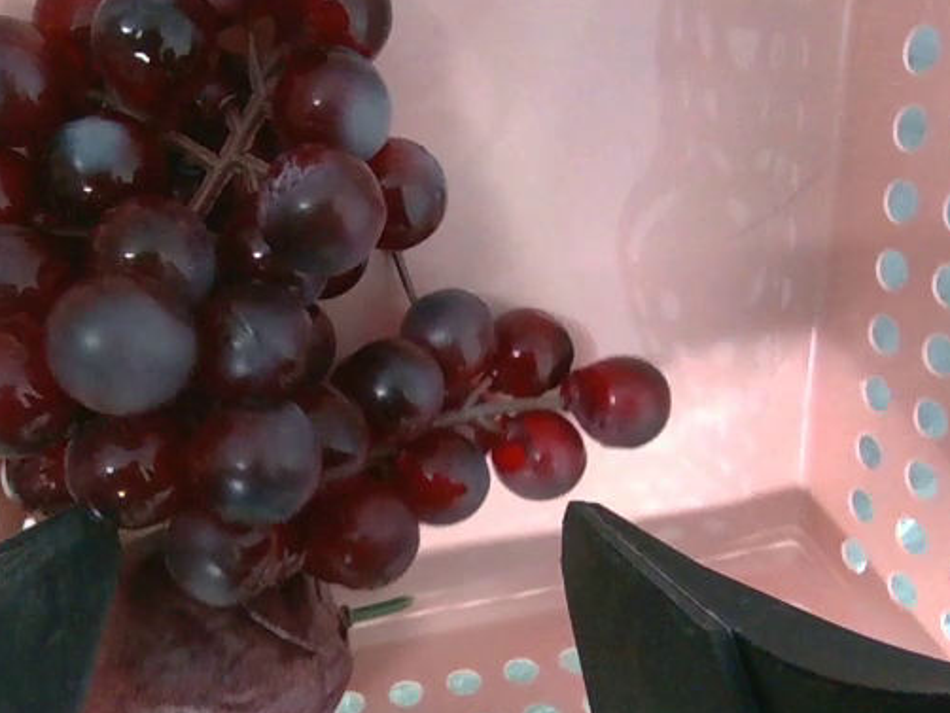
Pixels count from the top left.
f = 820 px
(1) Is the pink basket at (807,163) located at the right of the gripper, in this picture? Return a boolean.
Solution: true
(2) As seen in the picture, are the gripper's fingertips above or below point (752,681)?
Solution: above
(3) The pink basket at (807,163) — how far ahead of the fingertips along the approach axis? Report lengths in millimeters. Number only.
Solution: 85
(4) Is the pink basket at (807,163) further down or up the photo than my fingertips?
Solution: up
